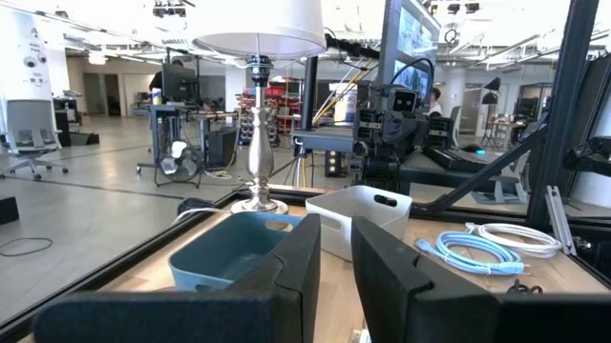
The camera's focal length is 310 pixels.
[INFO] sensor-to-surface at (121, 77) distance: 5.64m.
[INFO] the surface at (57, 26) observed depth: 5.13m.
[INFO] depth at the surface at (35, 53): 4.58m.
[INFO] the surface at (39, 230) vs the surface at (106, 184) nearer: The surface at (39, 230).
[INFO] nearest pick (the surface at (226, 86), the surface at (98, 176)): The surface at (98, 176).
